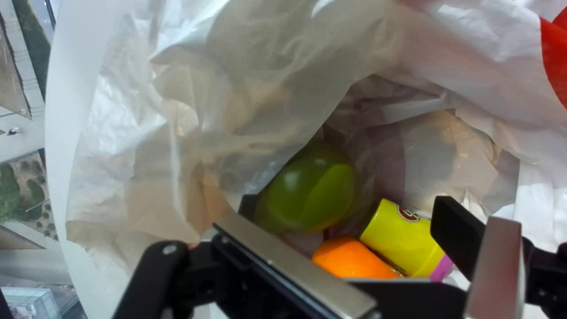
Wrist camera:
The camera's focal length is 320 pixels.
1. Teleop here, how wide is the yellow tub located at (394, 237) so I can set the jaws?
The span of the yellow tub located at (394, 237) from edge to edge is 4.2 cm.
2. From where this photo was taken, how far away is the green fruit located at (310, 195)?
The estimated depth of the green fruit located at (310, 195) from the camera is 20.1 cm.
